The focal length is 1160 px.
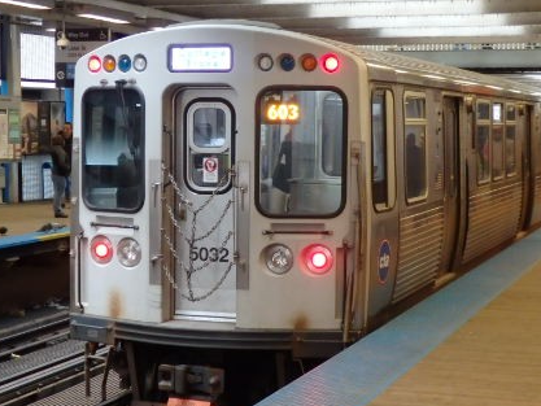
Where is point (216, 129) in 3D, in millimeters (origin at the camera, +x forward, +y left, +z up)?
(8121, 382, 517)

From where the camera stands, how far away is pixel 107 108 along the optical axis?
833 centimetres

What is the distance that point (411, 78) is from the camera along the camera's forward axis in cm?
932

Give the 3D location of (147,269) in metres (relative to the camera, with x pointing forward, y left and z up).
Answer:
(8.10, 0.86, -0.46)

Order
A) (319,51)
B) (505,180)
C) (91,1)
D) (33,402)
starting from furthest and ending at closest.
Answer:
(91,1) > (505,180) > (33,402) > (319,51)

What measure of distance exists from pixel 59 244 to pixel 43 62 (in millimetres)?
11788

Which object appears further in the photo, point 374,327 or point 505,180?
point 505,180

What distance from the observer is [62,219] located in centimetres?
1939

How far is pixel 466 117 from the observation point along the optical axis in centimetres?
1148

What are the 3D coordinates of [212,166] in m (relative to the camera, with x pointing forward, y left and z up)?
(8.09, 0.41, 0.25)

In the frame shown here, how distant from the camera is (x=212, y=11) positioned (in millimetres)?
23385

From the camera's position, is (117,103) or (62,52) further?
(62,52)

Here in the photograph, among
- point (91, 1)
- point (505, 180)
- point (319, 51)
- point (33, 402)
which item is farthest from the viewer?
point (91, 1)

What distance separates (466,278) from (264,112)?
4026 mm

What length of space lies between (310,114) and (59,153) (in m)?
12.1

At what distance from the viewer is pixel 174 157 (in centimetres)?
810

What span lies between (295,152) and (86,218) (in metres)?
1.65

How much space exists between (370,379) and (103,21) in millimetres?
17399

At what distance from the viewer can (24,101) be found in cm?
2390

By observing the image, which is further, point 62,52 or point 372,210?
point 62,52

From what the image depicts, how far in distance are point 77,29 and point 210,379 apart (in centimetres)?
1570

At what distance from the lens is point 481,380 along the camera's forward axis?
6.89 m

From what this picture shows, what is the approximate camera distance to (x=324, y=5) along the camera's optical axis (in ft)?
72.9
